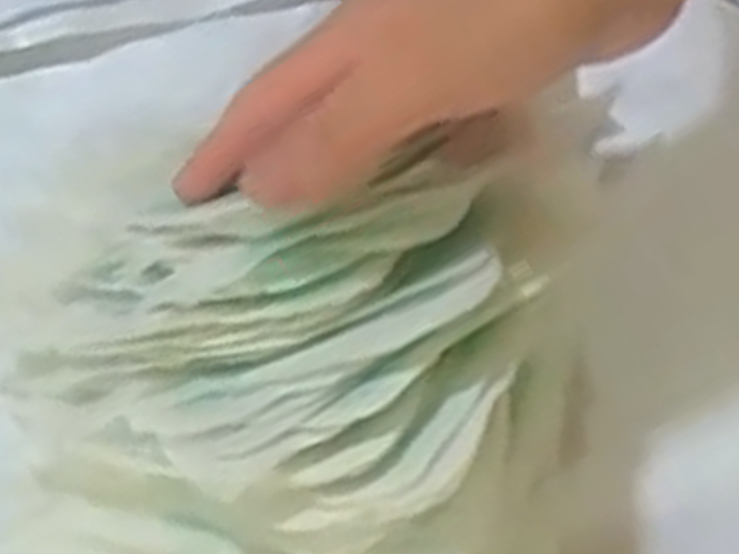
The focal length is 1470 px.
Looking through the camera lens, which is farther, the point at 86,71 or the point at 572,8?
the point at 86,71

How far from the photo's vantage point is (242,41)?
0.53m

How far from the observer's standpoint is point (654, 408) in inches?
19.19

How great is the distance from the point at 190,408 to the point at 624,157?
0.601 ft

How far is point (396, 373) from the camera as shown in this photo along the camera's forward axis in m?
0.41

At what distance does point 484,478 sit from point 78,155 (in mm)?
199

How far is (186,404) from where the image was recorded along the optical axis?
0.42 metres

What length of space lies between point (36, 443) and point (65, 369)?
0.03m

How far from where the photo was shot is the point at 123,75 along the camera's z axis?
533 millimetres

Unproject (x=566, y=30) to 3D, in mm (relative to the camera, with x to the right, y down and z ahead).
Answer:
(52, -65, 389)

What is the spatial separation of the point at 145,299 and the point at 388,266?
0.09 meters

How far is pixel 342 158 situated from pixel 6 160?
0.17 metres

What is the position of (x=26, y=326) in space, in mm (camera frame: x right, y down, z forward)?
(-118, 17, 505)

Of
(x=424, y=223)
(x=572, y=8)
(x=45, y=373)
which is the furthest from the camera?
(x=45, y=373)

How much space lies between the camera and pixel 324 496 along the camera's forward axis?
39.9 centimetres

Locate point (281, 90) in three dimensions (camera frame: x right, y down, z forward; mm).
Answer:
(-26, -55, 437)

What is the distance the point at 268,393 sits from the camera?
0.41 meters

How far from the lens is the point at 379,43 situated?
1.306 feet

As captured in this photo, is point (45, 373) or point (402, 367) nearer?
point (402, 367)

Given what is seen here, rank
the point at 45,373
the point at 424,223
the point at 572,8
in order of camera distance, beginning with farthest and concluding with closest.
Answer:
1. the point at 45,373
2. the point at 424,223
3. the point at 572,8

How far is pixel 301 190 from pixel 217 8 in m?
0.15

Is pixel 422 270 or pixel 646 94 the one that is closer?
pixel 422 270

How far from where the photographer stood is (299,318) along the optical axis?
16.61 inches
